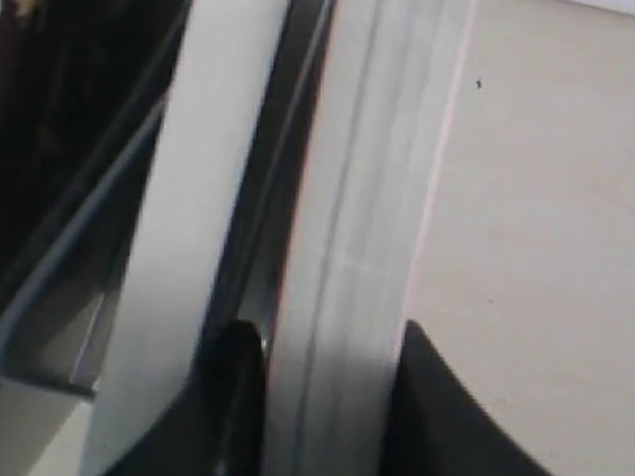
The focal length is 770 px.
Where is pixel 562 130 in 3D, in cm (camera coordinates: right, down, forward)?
(9.8, -4.3, 30.5)

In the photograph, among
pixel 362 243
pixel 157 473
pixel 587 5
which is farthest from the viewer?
pixel 587 5

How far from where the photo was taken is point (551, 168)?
30.8 centimetres

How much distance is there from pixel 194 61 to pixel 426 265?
23.2 cm

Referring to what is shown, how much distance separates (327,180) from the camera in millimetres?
98

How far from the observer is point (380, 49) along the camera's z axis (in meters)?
0.095

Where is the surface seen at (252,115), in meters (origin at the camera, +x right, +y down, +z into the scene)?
(-0.009, -0.016, 0.101)

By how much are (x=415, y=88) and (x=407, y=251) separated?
0.068 feet

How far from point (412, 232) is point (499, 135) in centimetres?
22.0

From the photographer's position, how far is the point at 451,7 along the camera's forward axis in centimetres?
9.4

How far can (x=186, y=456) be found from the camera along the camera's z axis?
0.082 m

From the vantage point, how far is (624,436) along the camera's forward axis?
0.328 metres

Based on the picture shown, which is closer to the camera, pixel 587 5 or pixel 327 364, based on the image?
pixel 327 364

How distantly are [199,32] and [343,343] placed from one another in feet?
0.146

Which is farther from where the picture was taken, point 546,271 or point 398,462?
point 546,271

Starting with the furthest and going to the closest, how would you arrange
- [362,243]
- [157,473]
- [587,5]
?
[587,5]
[362,243]
[157,473]

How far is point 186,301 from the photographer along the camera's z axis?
0.343 ft

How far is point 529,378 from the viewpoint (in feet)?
1.072

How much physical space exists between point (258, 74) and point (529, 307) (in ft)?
0.804

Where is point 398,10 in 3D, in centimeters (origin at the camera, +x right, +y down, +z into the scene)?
(1.0, -2.8, 9.4)

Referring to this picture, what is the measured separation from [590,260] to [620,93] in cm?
6.8

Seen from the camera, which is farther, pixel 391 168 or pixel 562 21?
pixel 562 21

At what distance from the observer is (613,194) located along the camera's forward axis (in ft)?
1.012
